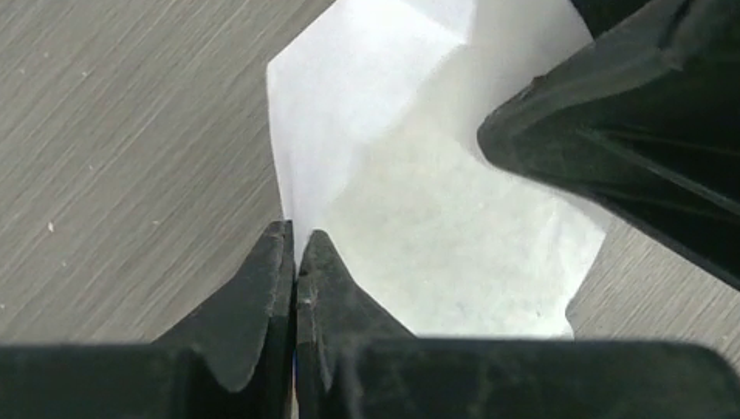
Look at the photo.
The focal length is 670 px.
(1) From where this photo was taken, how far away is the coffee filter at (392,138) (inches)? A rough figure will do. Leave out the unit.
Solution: 6
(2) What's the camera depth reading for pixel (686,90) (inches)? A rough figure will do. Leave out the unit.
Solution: 4
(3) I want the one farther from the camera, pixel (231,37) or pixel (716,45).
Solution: pixel (231,37)
